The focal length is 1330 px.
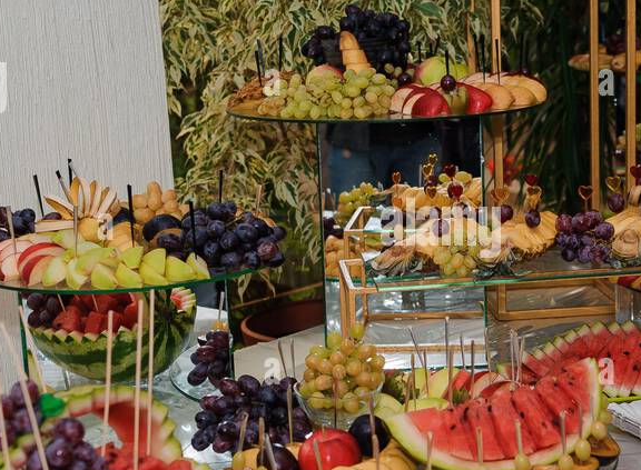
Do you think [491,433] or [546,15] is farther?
[546,15]

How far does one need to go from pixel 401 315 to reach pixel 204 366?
1.18 ft

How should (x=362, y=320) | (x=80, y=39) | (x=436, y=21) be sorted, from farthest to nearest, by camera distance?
(x=436, y=21) > (x=80, y=39) > (x=362, y=320)

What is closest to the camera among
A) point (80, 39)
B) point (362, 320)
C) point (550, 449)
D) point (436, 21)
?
point (550, 449)

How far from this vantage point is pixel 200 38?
3847 millimetres

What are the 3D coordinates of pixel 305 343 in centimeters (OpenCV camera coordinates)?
(-3, 22, 268)

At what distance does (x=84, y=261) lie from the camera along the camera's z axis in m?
1.91

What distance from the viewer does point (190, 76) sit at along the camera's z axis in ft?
12.8

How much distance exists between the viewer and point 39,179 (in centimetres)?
275

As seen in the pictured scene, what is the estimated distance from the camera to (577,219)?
2.07m

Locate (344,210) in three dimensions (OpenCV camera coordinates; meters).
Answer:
(0.04, -0.04, 2.33)

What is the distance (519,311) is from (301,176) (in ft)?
4.14

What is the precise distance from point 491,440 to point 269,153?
7.66ft

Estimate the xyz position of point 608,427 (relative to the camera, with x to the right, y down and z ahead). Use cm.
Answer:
(41, 28, 188)

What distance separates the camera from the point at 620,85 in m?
3.86

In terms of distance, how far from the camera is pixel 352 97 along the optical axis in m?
2.32

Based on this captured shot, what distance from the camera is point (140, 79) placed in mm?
2889

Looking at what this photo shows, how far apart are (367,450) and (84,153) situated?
4.35 ft

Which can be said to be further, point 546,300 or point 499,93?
point 546,300

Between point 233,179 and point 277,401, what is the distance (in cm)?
207

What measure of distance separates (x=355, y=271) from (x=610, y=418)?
45 cm

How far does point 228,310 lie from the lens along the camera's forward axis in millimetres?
2396

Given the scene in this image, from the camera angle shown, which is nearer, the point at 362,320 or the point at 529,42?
the point at 362,320
